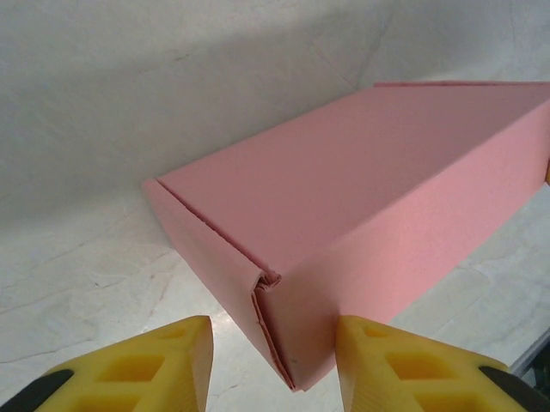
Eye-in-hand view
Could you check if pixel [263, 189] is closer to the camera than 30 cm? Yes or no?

yes

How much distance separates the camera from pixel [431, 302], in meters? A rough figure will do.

approximately 0.27 m

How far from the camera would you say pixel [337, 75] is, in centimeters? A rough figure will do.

approximately 21 cm

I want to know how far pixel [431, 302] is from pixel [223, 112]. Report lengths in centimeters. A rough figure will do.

approximately 22 cm

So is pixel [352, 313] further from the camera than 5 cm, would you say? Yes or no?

yes

